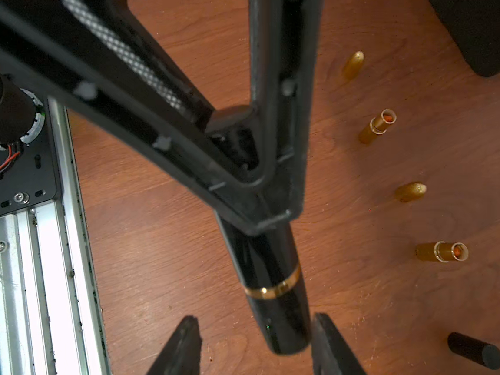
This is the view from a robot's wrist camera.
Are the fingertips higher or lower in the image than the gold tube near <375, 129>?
lower
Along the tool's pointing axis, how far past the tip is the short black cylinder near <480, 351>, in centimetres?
11.3cm
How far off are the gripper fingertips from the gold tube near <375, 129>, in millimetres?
286mm
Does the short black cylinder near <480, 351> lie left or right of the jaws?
right
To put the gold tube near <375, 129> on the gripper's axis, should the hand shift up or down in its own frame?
down
